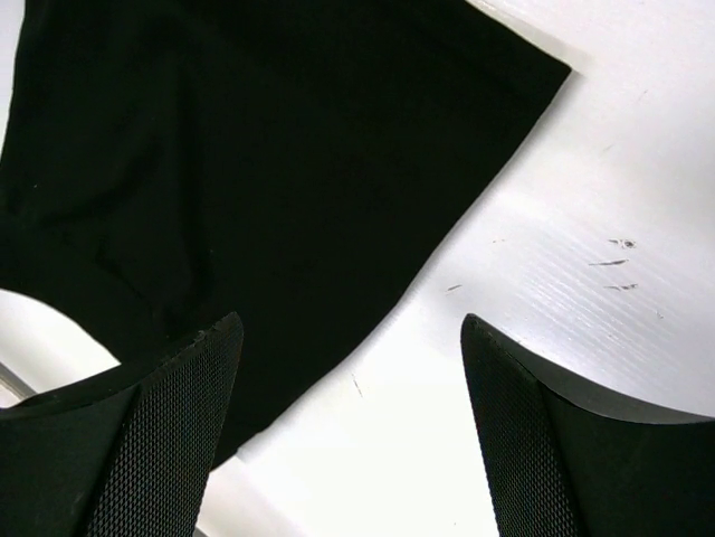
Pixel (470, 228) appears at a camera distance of 23.7cm.
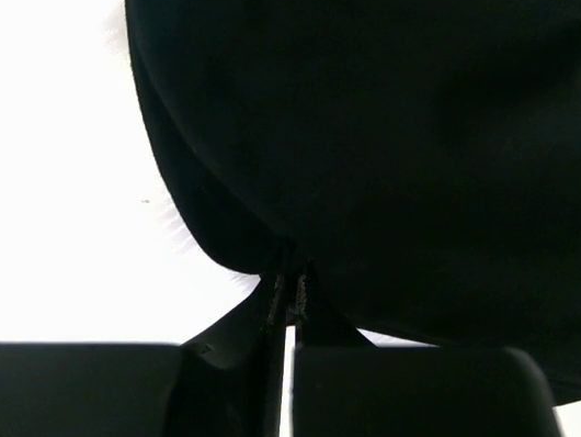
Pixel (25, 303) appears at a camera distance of 17.4cm.
